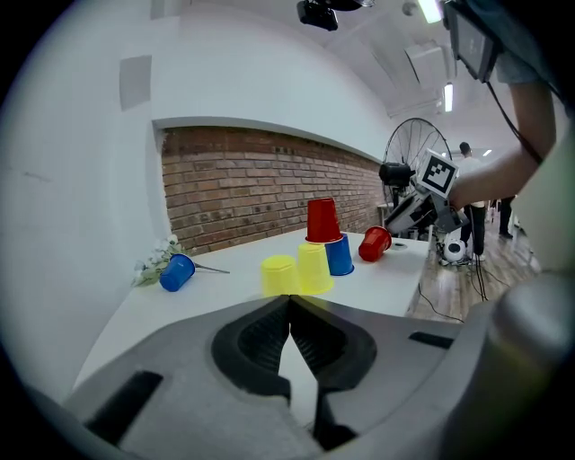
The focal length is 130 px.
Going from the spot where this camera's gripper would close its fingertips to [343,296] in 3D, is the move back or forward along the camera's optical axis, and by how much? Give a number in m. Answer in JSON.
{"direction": "forward", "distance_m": 0.085}

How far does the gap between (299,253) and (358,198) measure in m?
1.604

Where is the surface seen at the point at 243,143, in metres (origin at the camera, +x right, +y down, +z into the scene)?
(-0.282, -0.549, 0.763)

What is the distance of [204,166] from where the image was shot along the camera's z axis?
0.652 metres

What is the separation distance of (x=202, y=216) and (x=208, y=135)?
1.590 feet

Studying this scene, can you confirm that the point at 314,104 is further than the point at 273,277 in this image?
Yes

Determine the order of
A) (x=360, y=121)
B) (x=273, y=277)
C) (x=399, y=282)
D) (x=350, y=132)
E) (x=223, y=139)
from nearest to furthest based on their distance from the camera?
(x=273, y=277) → (x=399, y=282) → (x=223, y=139) → (x=350, y=132) → (x=360, y=121)

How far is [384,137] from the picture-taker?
1.825 meters

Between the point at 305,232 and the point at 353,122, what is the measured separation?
147.5 centimetres

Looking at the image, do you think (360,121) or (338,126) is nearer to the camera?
(338,126)

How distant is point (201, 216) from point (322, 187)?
38.83 inches

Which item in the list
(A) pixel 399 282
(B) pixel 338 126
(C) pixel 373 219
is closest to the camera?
(A) pixel 399 282

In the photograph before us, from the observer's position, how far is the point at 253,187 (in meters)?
0.826

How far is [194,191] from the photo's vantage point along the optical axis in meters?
0.637

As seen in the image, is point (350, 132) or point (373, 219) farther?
point (373, 219)

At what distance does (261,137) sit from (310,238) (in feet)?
2.922

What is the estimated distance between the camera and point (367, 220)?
1.712m

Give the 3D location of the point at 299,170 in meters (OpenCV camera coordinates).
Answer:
(0.092, -0.463, 1.018)

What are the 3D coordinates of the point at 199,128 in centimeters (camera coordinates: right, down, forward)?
(-51.6, -59.2, 60.2)

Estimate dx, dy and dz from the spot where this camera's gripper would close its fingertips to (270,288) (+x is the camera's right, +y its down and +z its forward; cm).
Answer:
(-3.0, 2.5, 5.7)

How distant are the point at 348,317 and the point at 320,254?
14.7 cm

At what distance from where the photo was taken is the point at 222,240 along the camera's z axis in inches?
29.11

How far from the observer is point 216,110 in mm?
519

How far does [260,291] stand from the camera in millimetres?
238

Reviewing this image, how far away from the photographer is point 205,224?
0.681 metres

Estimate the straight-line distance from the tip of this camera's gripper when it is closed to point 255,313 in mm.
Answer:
44

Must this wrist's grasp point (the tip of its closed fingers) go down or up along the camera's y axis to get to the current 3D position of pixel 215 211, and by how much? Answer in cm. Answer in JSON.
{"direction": "up", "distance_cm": 15.0}
